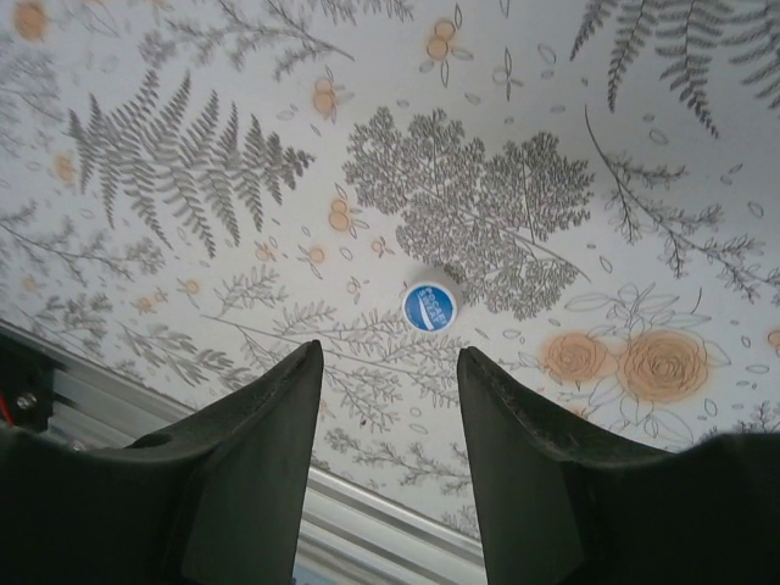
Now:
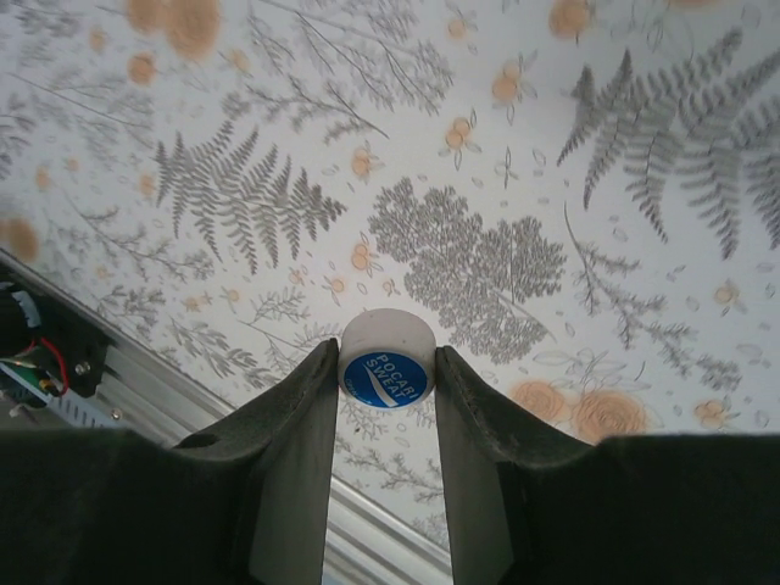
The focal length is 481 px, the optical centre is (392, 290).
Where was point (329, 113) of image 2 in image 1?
[276, 40]
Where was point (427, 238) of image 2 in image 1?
[418, 179]
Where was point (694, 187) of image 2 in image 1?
[747, 60]
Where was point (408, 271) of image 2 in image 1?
[400, 223]
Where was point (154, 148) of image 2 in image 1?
[65, 120]
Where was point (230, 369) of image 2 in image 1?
[203, 375]
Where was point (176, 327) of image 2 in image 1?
[130, 335]
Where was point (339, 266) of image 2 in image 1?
[315, 230]
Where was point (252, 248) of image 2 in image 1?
[206, 225]
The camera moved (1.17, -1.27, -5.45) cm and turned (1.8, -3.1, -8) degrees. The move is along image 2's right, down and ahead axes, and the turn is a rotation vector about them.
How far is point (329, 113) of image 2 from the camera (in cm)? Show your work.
Same point in image 1: (276, 40)
Lens distortion: small
With the camera's turn undone = (276, 40) rotated by (-1.8, 3.1, 8) degrees = (339, 50)
Disparity in y = 50 - 113 = -63 px
Pixels from centre = 50 - 290 = -240 px
Depth = (focal length · move down - pixels from centre · move ahead) / disparity = (481 · (-1.27) - (-240) · (-5.45)) / (-63) = (-610.87 - 1308) / (-63) = -1918.87 / (-63) = 30.5 cm
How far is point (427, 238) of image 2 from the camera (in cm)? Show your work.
Same point in image 1: (418, 179)
Lens distortion: small
With the camera's turn undone = (418, 179) rotated by (-1.8, 3.1, 8) degrees = (458, 201)
Disparity in y = 201 - 238 = -37 px
Pixels from centre = 201 - 290 = -89 px
Depth = (focal length · move down - pixels from centre · move ahead) / disparity = (481 · (-1.27) - (-89) · (-5.45)) / (-37) = (-610.87 - 485.05) / (-37) = -1095.92 / (-37) = 29.6 cm
